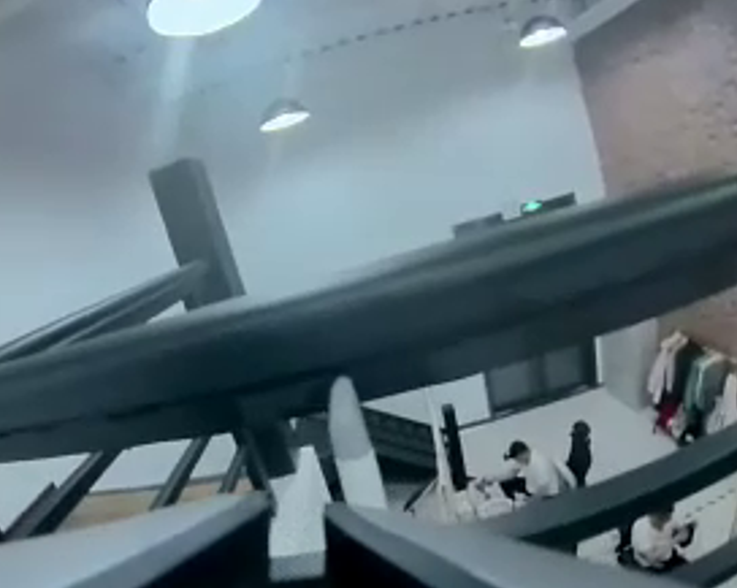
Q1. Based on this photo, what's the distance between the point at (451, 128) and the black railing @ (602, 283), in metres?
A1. 5.66 metres

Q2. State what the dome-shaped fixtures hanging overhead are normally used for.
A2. They are normally used to light up the room.

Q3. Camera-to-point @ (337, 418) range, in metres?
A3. 0.21 metres

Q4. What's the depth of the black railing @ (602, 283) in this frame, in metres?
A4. 0.22 metres

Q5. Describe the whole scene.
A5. The view looks past dark railings, from high up, into an indoor space with pale walls and a brick wall on the right. Below, people in white tops are on a light floor, and clothes hang near the brick wall. Two gripper fingers show at the bottom of the picture.

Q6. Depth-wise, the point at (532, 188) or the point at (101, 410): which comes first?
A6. the point at (101, 410)

